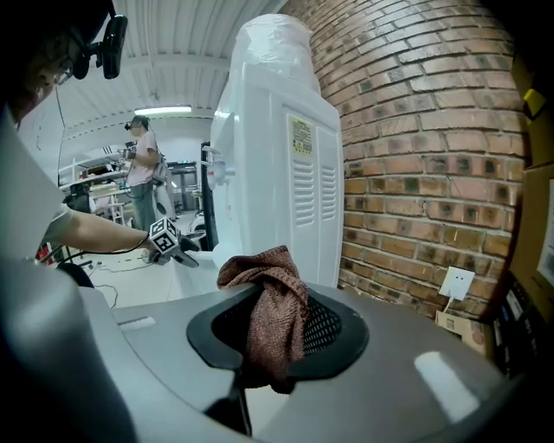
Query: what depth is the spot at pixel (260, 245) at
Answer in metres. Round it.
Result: ~0.19 m.
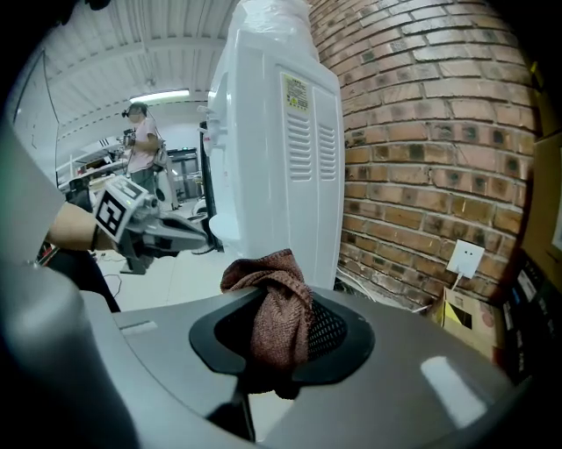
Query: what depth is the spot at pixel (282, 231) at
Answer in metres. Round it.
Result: ~0.24 m.
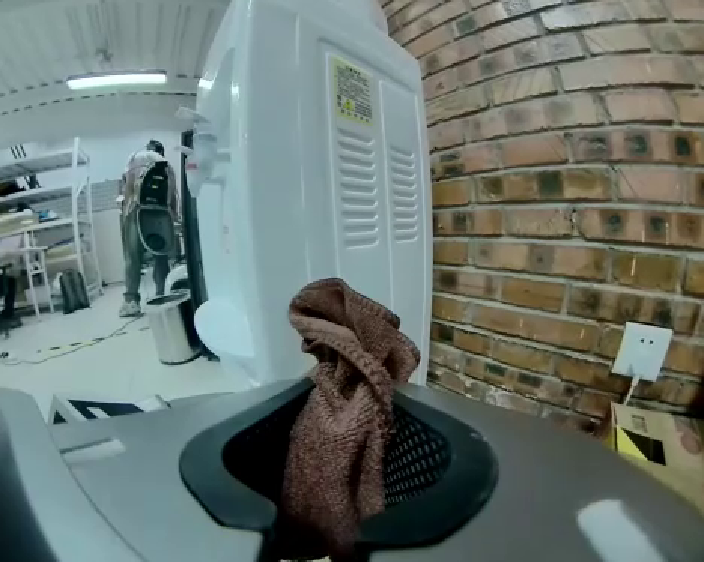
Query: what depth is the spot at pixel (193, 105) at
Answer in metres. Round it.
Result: ~2.49 m.
